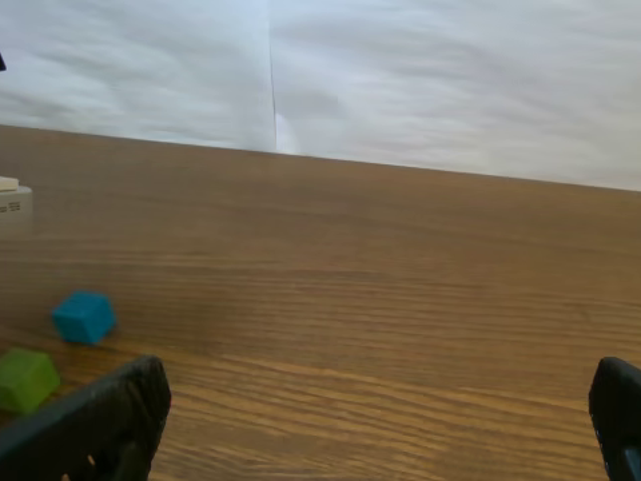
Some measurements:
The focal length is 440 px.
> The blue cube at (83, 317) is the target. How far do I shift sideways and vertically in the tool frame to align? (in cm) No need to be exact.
To center the blue cube at (83, 317) on the tool axis, the gripper moves 22 centimetres to the left and 12 centimetres down.
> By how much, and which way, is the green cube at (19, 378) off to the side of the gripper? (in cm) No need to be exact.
Measured sideways from the fingers, the position of the green cube at (19, 378) is 22 centimetres to the left.
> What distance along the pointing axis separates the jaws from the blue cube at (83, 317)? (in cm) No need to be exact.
To be level with the blue cube at (83, 317), the gripper must still advance 17 centimetres.
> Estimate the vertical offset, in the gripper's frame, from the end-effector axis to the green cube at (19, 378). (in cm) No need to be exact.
For the arm to point straight at the green cube at (19, 378), its up/down shift in the gripper's own frame is 12 centimetres down.
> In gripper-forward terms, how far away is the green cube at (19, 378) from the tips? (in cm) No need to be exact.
To be level with the green cube at (19, 378), the gripper must still advance 11 centimetres.
